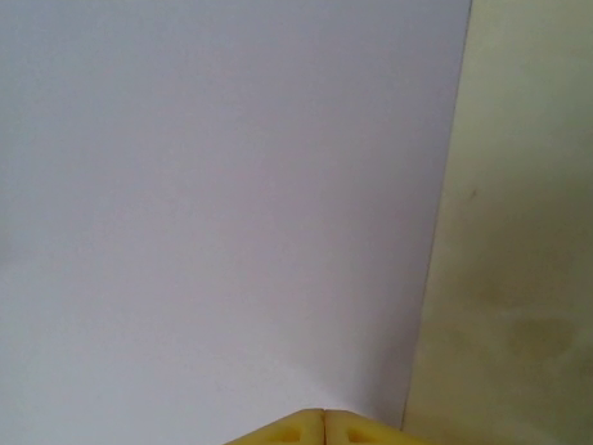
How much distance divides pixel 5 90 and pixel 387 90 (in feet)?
0.452

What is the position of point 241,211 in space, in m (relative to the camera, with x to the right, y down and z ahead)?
(-0.012, -0.002, 0.111)

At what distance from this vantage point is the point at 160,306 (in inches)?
5.44

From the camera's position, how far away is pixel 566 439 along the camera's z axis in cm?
7.3

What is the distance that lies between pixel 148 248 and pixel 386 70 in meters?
0.083

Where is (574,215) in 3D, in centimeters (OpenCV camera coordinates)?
(3.8, -0.1, 6.8)

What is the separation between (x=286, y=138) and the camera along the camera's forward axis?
9.9cm

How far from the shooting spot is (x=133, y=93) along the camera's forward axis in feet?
0.421

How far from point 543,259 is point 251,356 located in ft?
0.233

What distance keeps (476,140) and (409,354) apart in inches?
1.55

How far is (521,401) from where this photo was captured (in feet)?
0.253

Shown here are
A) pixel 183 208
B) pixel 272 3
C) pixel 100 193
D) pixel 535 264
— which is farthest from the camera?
pixel 100 193

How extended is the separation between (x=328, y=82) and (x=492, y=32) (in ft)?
0.096

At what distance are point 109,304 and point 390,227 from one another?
0.099m

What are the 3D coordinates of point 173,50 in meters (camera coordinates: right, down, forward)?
(-0.027, -0.038, 0.116)

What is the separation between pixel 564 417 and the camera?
0.073m

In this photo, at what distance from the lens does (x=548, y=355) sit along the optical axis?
0.073 meters

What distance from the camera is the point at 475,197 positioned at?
0.251ft

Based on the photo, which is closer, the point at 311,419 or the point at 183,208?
the point at 311,419

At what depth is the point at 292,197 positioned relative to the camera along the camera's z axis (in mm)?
101

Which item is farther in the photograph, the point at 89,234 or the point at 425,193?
the point at 89,234

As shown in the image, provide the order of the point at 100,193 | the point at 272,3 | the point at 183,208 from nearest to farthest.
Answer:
the point at 272,3 < the point at 183,208 < the point at 100,193

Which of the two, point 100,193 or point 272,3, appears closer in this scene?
point 272,3
